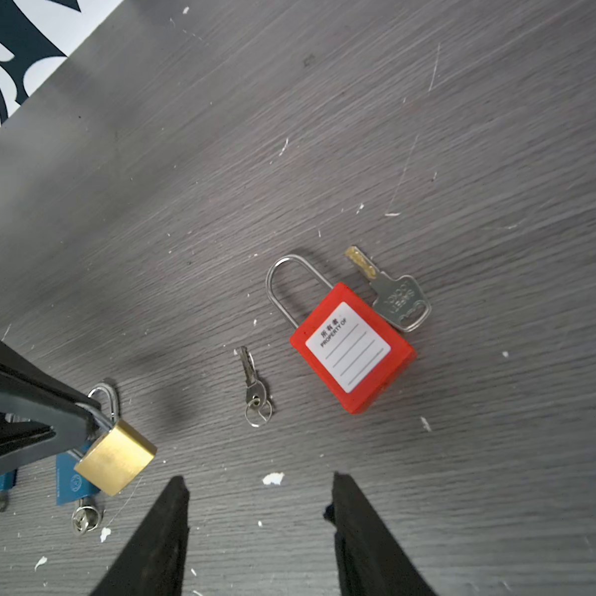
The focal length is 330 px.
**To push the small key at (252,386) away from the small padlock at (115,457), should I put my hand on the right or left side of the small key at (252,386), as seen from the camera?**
Left

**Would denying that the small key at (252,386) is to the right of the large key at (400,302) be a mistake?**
No

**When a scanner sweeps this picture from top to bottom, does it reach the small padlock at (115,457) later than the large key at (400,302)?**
Yes

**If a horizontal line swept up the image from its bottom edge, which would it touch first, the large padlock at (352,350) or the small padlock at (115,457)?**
The small padlock

